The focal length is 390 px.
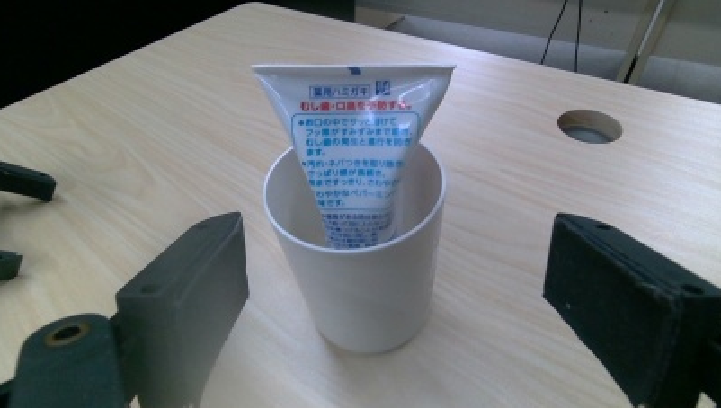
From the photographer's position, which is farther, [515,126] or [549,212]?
[515,126]

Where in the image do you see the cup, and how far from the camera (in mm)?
[358,263], 140 mm

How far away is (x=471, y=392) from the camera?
19.0 centimetres

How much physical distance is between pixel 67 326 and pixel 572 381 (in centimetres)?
20.9

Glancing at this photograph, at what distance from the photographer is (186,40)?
1.802 feet

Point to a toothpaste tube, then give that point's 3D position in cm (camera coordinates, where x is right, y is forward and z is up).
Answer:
[356, 150], at (-0.1, 12.8, 1.8)

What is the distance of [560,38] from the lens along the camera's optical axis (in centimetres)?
130.1

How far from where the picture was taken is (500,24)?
1384mm

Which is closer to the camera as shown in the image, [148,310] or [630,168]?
[148,310]

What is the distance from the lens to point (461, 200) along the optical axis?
0.282 m

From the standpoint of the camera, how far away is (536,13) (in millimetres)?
1292

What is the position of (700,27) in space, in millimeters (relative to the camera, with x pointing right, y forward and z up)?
(940, 1079, 487)

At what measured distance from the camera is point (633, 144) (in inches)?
12.04

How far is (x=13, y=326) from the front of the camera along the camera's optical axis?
0.242m

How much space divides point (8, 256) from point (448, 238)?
11.47 inches

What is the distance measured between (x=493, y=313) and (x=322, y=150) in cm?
14.8

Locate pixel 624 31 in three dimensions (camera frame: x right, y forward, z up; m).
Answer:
(0.804, 1.183, 0.525)

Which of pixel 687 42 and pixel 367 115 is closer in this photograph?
pixel 367 115

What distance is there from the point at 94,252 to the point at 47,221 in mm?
66
